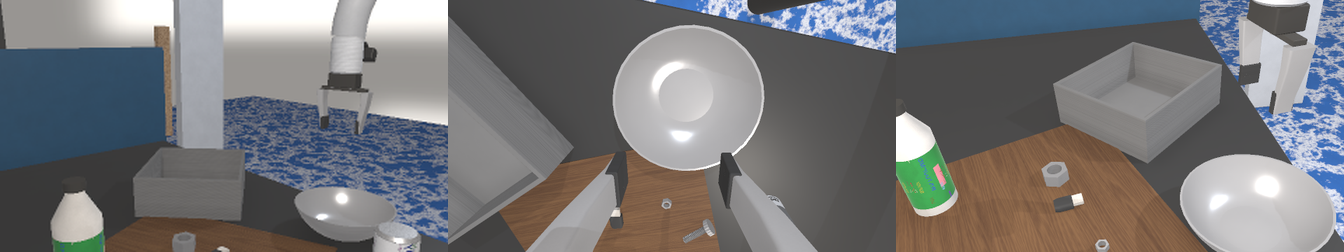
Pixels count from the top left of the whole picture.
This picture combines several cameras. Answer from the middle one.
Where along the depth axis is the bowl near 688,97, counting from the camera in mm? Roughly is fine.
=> I'd estimate 328 mm.
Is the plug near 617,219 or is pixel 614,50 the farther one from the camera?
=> I'd go with the plug near 617,219.
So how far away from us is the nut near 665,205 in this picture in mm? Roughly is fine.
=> Approximately 406 mm.
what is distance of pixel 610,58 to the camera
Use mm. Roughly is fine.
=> 313 mm.
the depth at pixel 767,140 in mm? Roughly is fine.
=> 359 mm.
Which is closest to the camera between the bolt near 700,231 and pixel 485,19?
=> Pixel 485,19 is nearer.
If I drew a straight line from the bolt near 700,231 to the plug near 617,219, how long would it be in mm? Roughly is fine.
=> Straight line: 154 mm.
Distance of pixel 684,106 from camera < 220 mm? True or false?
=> false
